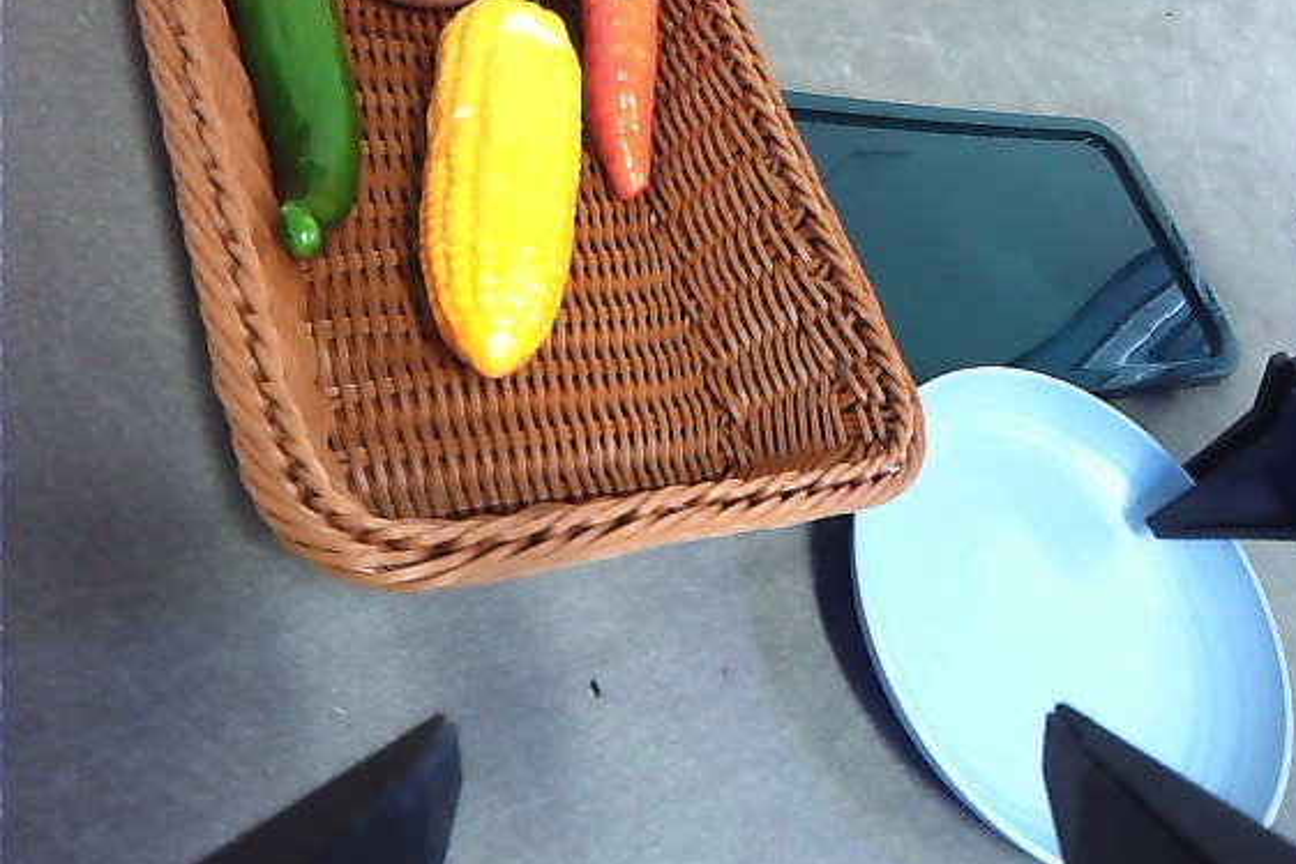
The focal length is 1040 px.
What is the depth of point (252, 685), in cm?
27.0
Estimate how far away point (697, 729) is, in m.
0.321
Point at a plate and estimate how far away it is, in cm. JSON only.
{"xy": [1038, 602], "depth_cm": 41.0}
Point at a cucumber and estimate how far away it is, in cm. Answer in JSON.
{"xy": [296, 77], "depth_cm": 31.4}
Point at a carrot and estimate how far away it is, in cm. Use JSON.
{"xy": [616, 51], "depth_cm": 37.5}
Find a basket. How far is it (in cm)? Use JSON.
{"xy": [785, 374], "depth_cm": 35.3}
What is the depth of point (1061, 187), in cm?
55.1
